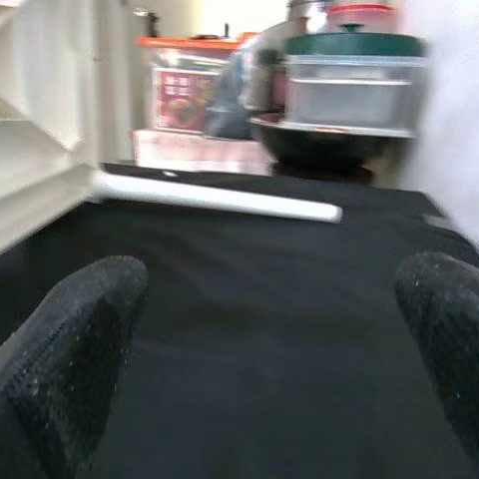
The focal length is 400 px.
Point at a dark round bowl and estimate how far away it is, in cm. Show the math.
Position in the image: (319, 149)
Edge pixels: (253, 132), (368, 158)
Apparent size = sqrt((368 - 253)^2 + (158 - 132)^2) = 118 px
True size ≈ 26.0 cm
Depth = focal length * true size / apparent size = 400 * 26.0 / 118 = 88.1 cm
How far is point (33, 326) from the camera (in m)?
0.07
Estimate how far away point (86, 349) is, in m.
0.07
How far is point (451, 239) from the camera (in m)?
0.53
